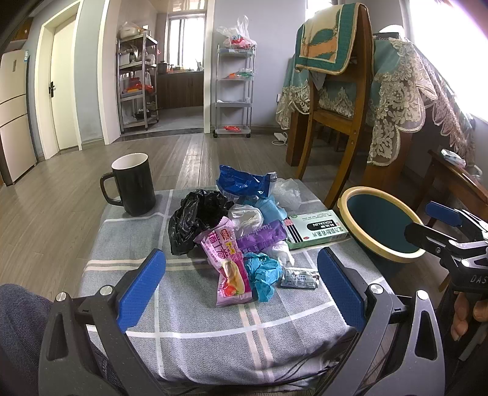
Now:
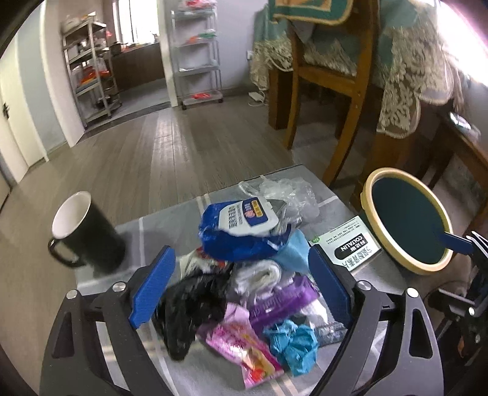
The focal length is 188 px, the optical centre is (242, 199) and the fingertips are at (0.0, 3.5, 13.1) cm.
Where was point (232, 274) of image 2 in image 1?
[230, 207]
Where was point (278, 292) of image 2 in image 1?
[258, 228]
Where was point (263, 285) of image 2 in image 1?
[249, 223]
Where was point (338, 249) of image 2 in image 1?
[310, 224]
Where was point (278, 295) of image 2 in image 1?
[257, 230]
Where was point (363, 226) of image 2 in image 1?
[334, 216]
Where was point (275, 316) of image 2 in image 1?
[253, 246]
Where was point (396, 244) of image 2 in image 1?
[363, 232]
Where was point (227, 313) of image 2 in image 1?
[221, 223]
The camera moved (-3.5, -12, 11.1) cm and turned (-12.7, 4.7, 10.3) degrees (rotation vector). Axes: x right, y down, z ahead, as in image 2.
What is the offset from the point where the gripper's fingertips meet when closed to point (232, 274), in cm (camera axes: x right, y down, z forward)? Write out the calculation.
Same point in image 1: (230, 207)
Lens distortion: small
Corrected for the turn = (230, 207) rotated by (12.7, -4.7, -10.3) degrees = (212, 169)
Parallax in y = 169 - 274 = -105 px
Pixels from centre = 169 - 199 = -30 px
Depth = (focal length * move down - pixels from centre * move ahead) / parallax = (188 * (-12) - (-30) * 11.1) / (-105) = (-2256 - (-333)) / (-105) = -1923 / (-105) = 18.3 cm
Right of the camera ≈ -1.0 cm
Down from the camera ≈ 7.8 cm
From the fingertips = (right, down, depth) - fingertips = (-1.0, 7.8, 18.3) - (0.0, 3.5, 13.1) = (-1.0, 4.3, 5.2) cm
Between the fingers? no
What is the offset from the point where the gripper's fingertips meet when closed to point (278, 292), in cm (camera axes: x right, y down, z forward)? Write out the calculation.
Same point in image 1: (258, 228)
Lens distortion: too large to triangulate
Estimated depth ≈ 17.8 cm
Right of the camera ≈ 3.9 cm
Down from the camera ≈ 9.9 cm
From the fingertips = (right, down, depth) - fingertips = (3.9, 9.9, 17.8) - (0.0, 3.5, 13.1) = (3.9, 6.4, 4.7) cm
Between the fingers? no
